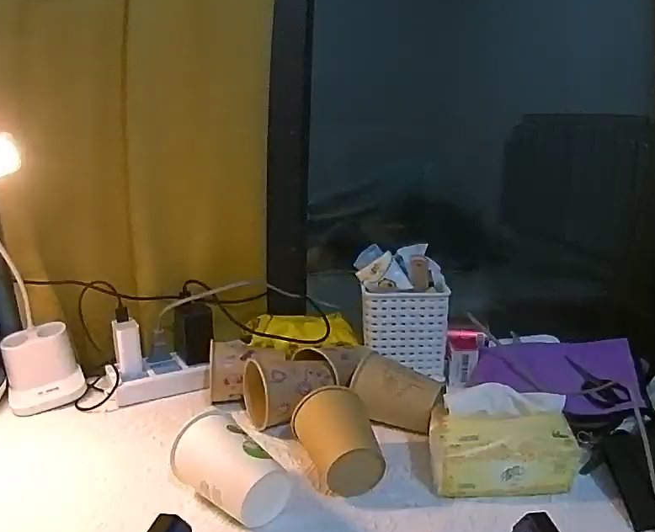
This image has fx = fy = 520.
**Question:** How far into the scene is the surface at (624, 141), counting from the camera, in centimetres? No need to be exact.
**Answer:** 95 centimetres

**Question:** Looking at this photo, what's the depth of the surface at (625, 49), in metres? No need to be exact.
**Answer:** 0.91 metres

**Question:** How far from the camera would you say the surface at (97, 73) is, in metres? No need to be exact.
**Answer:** 0.55 metres

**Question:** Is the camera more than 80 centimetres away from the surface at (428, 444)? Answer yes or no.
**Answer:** no

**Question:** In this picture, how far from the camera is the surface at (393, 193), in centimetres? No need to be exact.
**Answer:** 76 centimetres

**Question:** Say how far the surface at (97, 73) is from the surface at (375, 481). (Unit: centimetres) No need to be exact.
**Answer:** 54 centimetres

